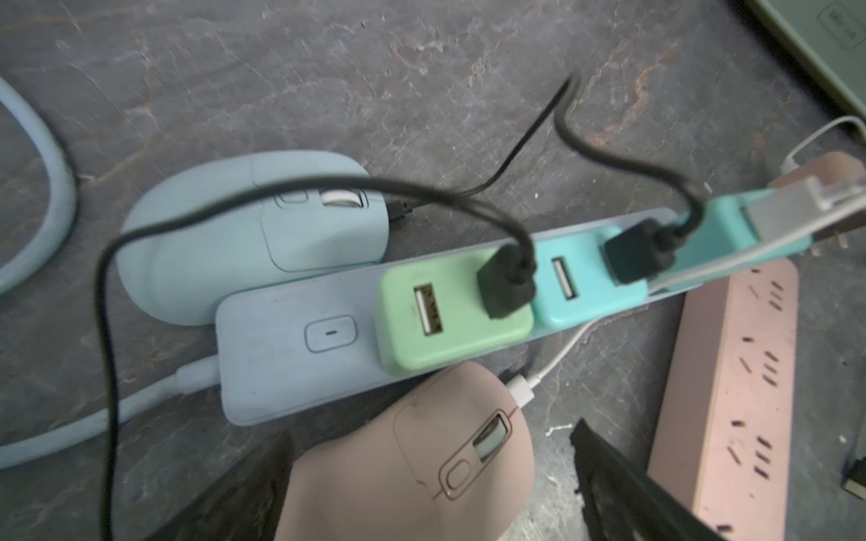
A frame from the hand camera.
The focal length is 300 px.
the teal charger @ column 578, row 294 ahead of fingertips along the gripper's axis: 1.4 centimetres
tool-frame planar fingertip move to the teal charger @ column 578, row 294: 4.3 centimetres to the right / 4.3 centimetres up
the pink wireless mouse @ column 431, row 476 fingertip range: 1.5 centimetres
distance camera to the green charger @ column 434, row 323: 7.7 centimetres
